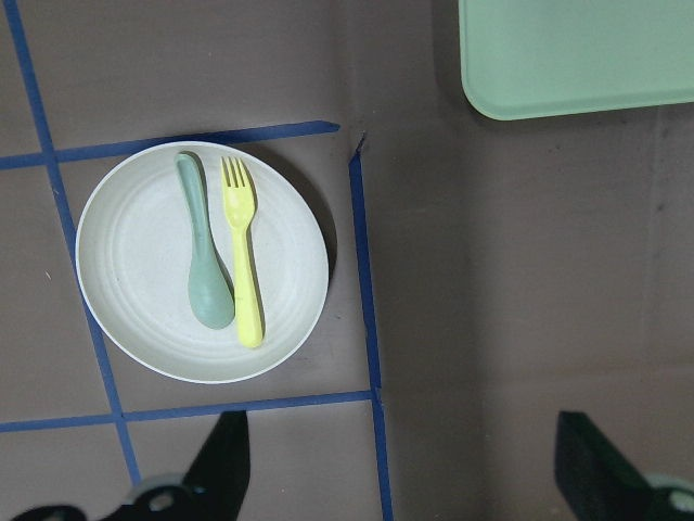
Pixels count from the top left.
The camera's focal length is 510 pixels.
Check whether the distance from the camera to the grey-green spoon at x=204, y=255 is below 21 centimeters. no
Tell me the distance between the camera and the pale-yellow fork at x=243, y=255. The camera is 41.6 centimeters from the pale-yellow fork at x=243, y=255.
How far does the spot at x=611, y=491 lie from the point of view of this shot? Somewhere near 10.6 centimeters.
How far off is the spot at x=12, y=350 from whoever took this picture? Depth: 45.4 centimeters.
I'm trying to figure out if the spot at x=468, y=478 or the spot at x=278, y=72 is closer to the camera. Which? Looks like the spot at x=278, y=72.
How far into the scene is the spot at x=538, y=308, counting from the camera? I'd say 44.1 centimeters.
